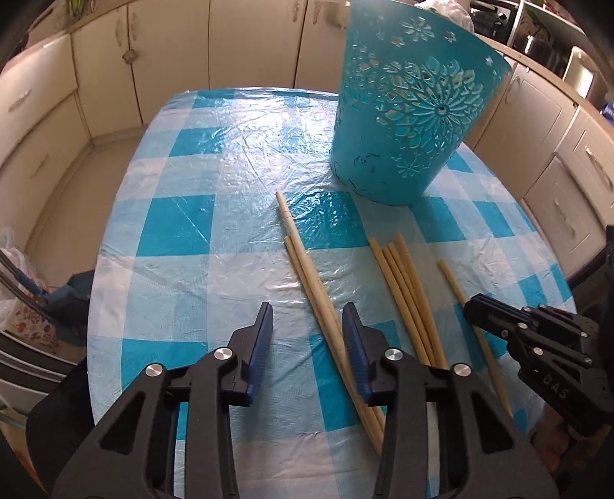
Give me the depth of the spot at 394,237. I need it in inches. 6.8 in
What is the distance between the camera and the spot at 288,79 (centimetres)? 80.2 cm
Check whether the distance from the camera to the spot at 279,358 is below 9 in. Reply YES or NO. YES
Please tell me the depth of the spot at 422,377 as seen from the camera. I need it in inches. 2.5 in
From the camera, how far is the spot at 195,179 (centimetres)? 17.7 cm
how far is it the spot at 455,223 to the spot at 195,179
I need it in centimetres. 24.3 cm
